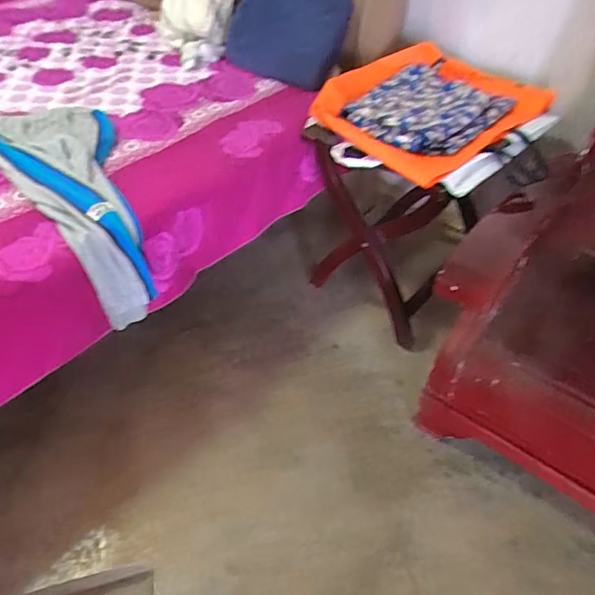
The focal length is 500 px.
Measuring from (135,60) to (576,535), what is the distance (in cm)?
188.6

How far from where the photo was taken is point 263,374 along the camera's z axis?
1.43m

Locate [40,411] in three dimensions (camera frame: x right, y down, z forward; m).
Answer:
(-0.669, 0.298, 1.292)

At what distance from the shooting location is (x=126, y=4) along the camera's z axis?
6.482 feet

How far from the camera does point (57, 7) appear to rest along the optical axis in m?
1.92

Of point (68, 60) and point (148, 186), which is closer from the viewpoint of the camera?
point (148, 186)

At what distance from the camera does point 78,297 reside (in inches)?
40.87

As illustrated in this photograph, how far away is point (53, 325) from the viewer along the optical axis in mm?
1045

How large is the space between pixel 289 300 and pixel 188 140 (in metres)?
0.56

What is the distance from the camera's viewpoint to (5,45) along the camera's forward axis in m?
1.71

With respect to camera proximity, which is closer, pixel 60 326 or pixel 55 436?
pixel 60 326

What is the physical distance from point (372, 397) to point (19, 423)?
3.044ft

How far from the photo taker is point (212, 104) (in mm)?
1413

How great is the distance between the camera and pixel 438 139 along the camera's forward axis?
42.75 inches

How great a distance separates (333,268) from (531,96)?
690 millimetres

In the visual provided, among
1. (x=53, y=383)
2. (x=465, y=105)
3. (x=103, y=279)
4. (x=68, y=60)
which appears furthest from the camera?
(x=68, y=60)

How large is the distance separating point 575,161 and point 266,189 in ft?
2.54

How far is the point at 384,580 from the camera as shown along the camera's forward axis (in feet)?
3.41

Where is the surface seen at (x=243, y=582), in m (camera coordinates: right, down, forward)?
(-0.113, 0.594, 1.033)

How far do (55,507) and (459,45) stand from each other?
1.50m

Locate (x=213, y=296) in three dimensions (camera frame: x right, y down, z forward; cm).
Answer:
(-26.8, -0.3, 158.4)

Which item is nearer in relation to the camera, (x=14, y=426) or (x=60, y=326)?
(x=60, y=326)

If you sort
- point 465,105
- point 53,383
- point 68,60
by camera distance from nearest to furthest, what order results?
1. point 465,105
2. point 53,383
3. point 68,60
